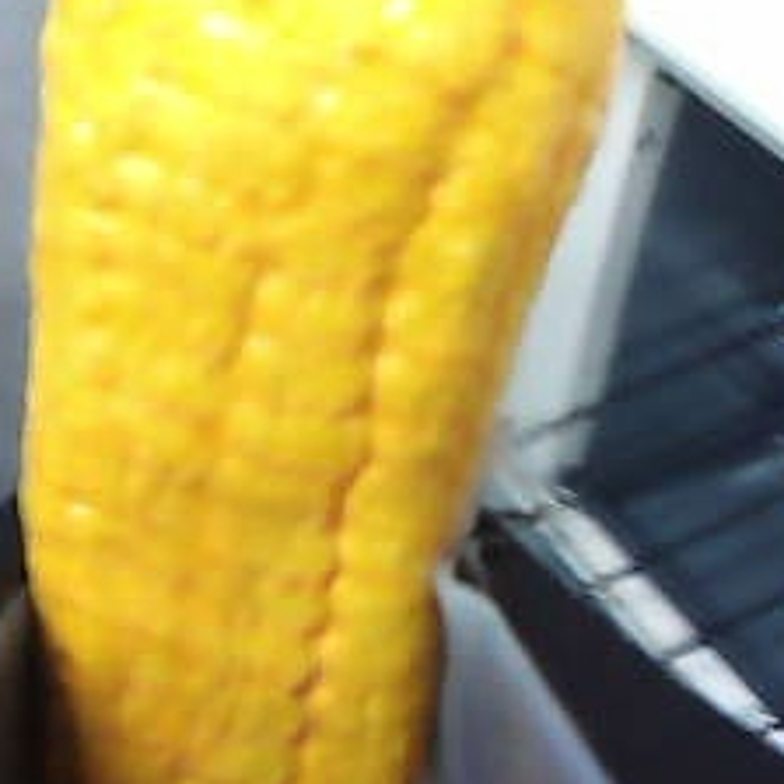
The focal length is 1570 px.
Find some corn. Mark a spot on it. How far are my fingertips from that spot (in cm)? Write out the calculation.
Where the fingertips would meet: pixel (240, 533), depth ~ 13.4 cm
Corn: pixel (334, 33), depth ~ 9.2 cm
Forward = object depth - fingertip depth = 9.2 - 13.4 = -4.2 cm
Right of the fingertips ~ 0.6 cm
Down from the fingertips ~ -3.7 cm
Distance = sqrt(forward**2 + right**2 + down**2) = sqrt((-4.2)**2 + 0.6**2 + (-3.7)**2) = 5.6 cm
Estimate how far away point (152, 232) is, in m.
0.097
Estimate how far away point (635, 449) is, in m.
0.432
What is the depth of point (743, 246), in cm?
39.6
